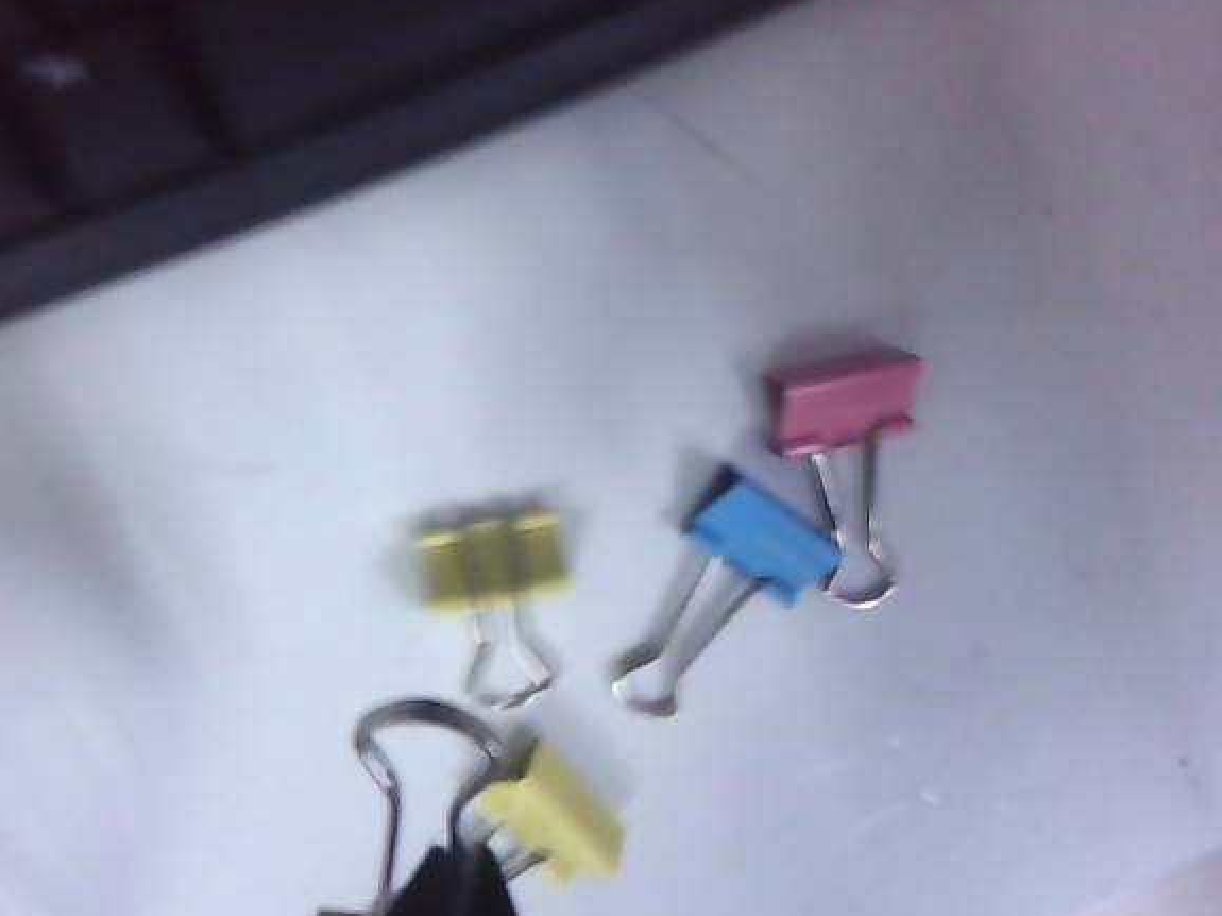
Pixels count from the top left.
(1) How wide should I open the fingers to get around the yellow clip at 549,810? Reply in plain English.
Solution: To fit around the yellow clip at 549,810, the fingers should spread 0.016 m.
